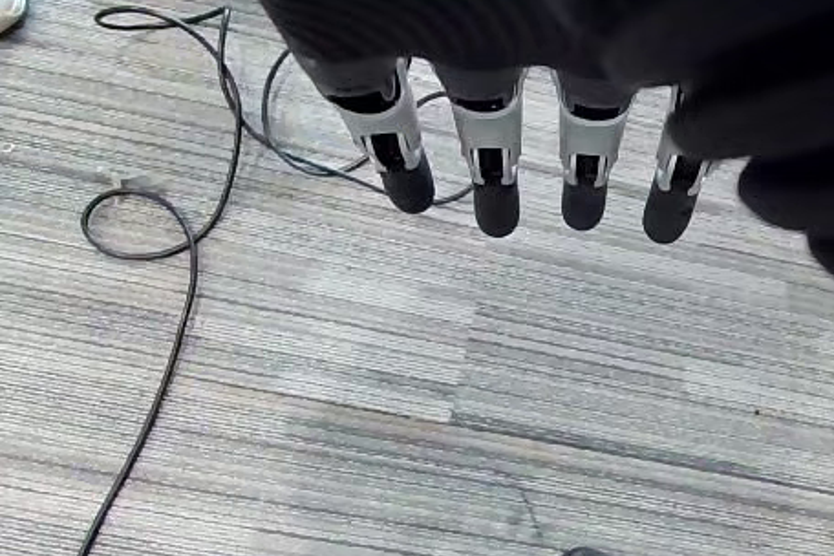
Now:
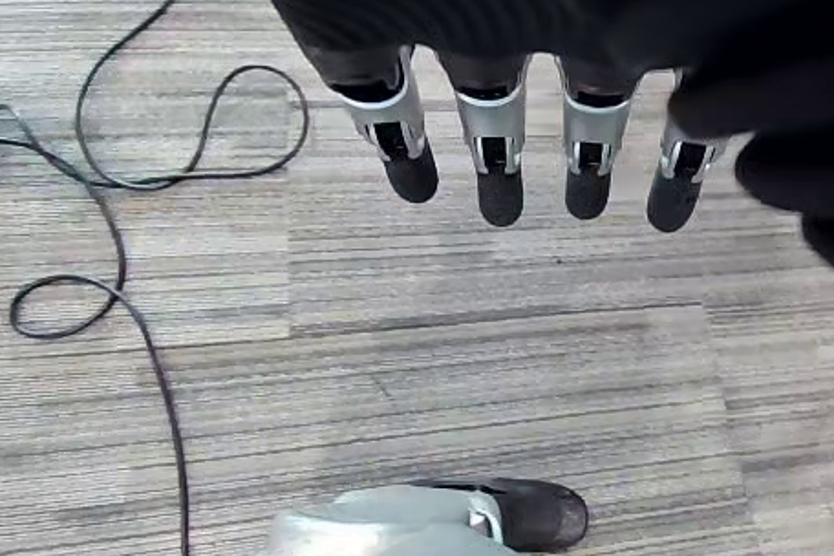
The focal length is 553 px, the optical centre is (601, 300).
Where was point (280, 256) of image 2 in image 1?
[461, 330]
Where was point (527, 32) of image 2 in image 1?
on the gripper
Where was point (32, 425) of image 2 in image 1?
[169, 451]
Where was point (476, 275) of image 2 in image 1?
[658, 403]
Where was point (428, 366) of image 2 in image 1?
[584, 498]
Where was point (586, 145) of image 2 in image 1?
moved
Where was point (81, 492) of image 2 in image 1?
[199, 542]
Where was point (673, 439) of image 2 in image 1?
out of view
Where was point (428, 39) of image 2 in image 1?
on the gripper
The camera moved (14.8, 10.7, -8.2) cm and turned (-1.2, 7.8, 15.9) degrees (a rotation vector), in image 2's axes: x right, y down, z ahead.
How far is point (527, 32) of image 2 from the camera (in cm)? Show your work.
Same point in image 1: it moves with the camera, so can't triangulate
Estimated depth ≈ 7.9 cm
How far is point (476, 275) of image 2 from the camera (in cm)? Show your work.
Same point in image 1: (658, 403)
Lens distortion: small
With the camera's turn undone = (658, 403) rotated by (1.2, -7.8, -15.9) degrees = (608, 381)
Disparity in x = 608 - 476 = 132 px
Pixels from centre = 608 - 601 = 7 px
Depth = (focal length × move right - pixels from centre × move ahead) / disparity = (553 × 14.8 - 7 × (-8.2)) / 132 = (8184.4 - (-57.4)) / 132 = 8241.8 / 132 = 62.4 cm
